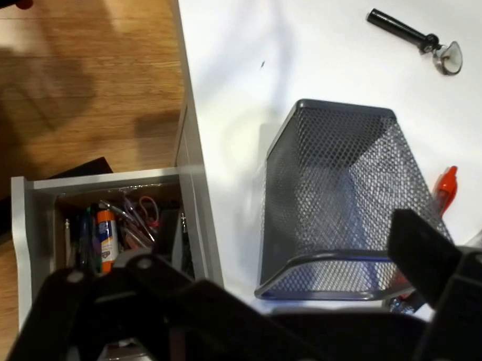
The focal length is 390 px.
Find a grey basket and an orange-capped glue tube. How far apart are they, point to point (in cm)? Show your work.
Grey basket: pixel (321, 233), depth ≈ 20.7 cm
Orange-capped glue tube: pixel (107, 237), depth ≈ 59.6 cm
Difference in the image plane ≈ 22.7 cm
Depth difference = 59.6 − 20.7 = 38.9 cm
Total distance = √(difference in the image plane² + depth difference²) = √(22.7² + 38.9²) = 45.0 cm
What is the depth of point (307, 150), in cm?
24.1
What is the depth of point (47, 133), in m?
1.071
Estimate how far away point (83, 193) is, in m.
0.570
